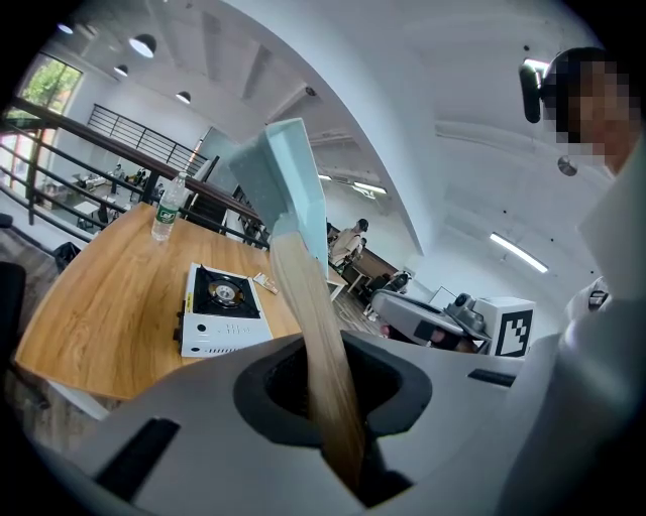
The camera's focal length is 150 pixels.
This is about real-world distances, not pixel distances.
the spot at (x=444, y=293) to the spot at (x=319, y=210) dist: 4.15 meters
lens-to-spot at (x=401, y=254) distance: 4.08 meters
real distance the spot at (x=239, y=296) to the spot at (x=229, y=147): 6.34 meters
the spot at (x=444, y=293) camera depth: 3.05 meters
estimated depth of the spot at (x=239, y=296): 0.49 meters
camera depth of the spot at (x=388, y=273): 4.21 meters
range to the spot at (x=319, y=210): 0.25 meters
